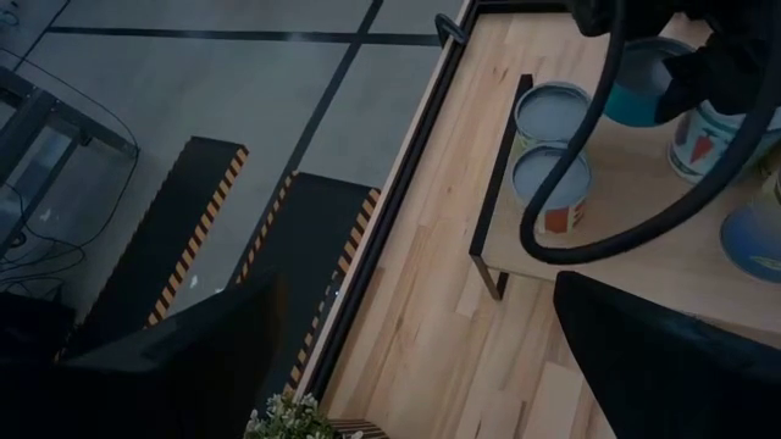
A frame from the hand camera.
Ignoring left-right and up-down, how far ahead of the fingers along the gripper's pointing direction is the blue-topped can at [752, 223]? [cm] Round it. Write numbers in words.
Sixteen centimetres
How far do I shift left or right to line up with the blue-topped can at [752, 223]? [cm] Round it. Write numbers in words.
Right: twenty-four centimetres
